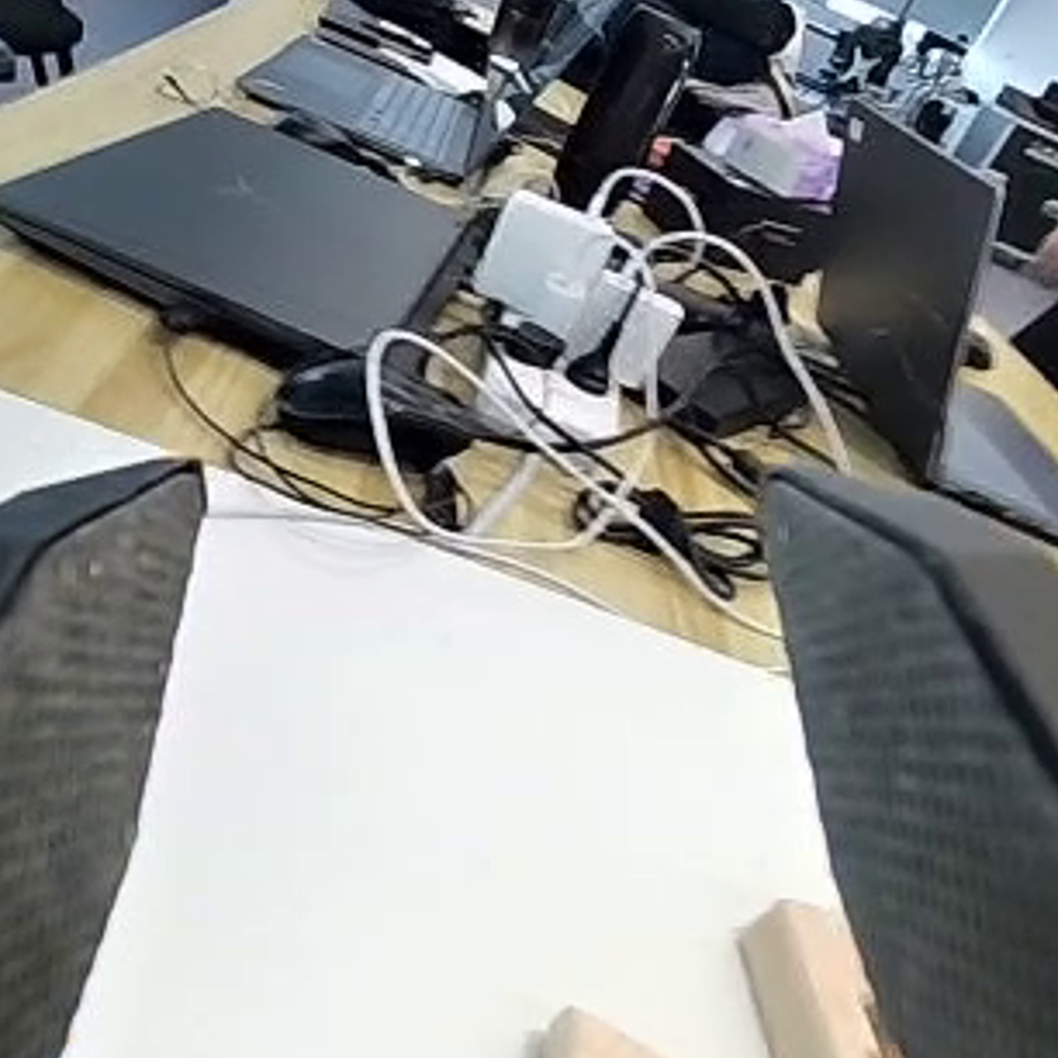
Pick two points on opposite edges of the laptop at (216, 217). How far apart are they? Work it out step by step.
Real size ≈ 24.3 cm
Edges: (86, 156), (433, 320)
Apparent size = √((433 - 86)² + (320 - 156)²) = 384 px
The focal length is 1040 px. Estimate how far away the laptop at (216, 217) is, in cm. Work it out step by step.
Depth = focal length × real size / apparent size = 1040 × 24.3 / 384 = 65.8 cm
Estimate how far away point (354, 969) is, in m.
0.302
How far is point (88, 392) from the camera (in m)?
0.497
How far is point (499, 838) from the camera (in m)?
0.364
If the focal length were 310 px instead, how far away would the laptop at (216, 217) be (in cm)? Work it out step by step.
Depth = focal length × real size / apparent size = 310 × 24.3 / 384 = 19.6 cm
